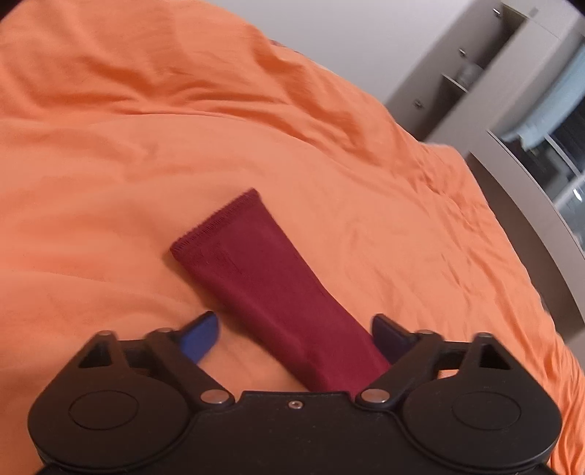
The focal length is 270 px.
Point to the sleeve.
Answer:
(255, 277)

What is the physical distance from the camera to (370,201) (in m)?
0.466

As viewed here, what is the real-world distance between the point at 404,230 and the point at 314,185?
0.227 meters

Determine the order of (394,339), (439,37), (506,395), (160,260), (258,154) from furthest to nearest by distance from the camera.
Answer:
(439,37) → (258,154) → (160,260) → (394,339) → (506,395)

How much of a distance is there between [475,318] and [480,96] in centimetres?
161.3

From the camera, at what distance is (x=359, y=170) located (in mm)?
520

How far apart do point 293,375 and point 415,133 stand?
2259 millimetres

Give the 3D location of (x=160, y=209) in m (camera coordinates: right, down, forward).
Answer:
(-0.094, -0.030, 0.171)

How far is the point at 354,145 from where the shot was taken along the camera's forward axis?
0.536m

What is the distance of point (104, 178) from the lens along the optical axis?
157mm

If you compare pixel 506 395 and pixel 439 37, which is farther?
pixel 439 37

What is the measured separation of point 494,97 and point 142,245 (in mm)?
1983

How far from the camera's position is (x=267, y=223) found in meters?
0.211

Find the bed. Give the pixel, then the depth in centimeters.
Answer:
(109,145), 17.4 centimeters

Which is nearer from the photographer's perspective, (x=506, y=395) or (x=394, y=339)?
(x=506, y=395)

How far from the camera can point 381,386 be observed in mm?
64

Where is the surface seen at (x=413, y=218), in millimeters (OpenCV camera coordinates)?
(249, -72, 548)

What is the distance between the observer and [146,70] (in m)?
0.216

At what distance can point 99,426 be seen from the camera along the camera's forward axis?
0.039 meters
